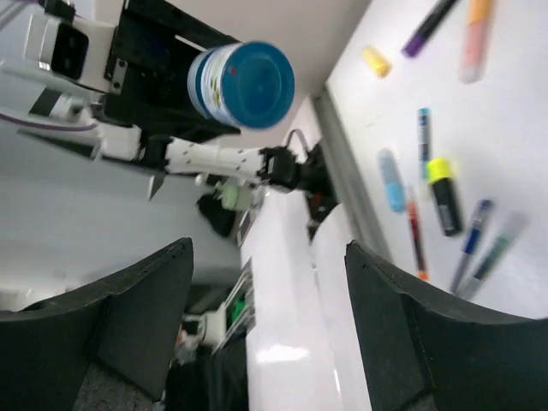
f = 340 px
After a 50cm push forward along its pointing axis, is the end effector still shy of the pale pink marker?

no

Is the pale pink marker located at the right of the gripper, in this picture?

yes

